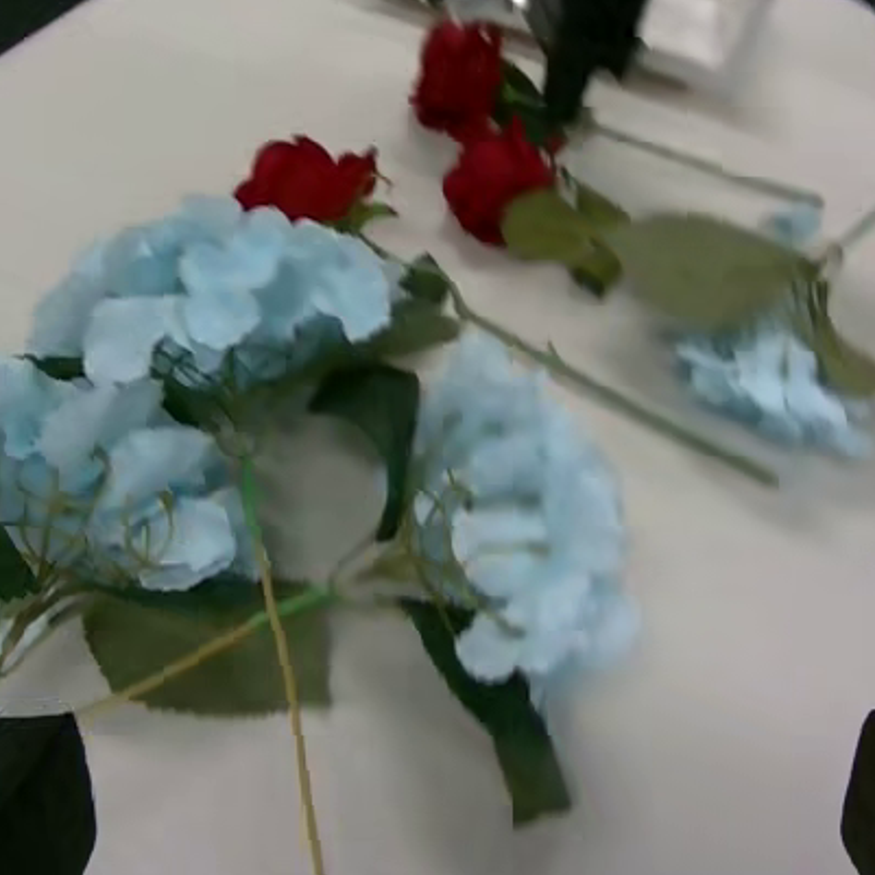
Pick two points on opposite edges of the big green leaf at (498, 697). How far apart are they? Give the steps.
Real span ≈ 2.1 cm
Edges: (471, 712), (524, 685)
Apparent span = √((524 − 471)² + (712 − 685)²) = 59 px
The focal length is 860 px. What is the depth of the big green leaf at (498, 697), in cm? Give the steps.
Depth = focal length × real span / apparent span = 860 × 2.1 / 59 = 30.6 cm
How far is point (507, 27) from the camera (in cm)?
81.0
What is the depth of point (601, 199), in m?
0.56
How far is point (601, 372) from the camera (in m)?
0.50
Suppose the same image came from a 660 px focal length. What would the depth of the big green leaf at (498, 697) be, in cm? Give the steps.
Depth = focal length × real span / apparent span = 660 × 2.1 / 59 = 23.5 cm
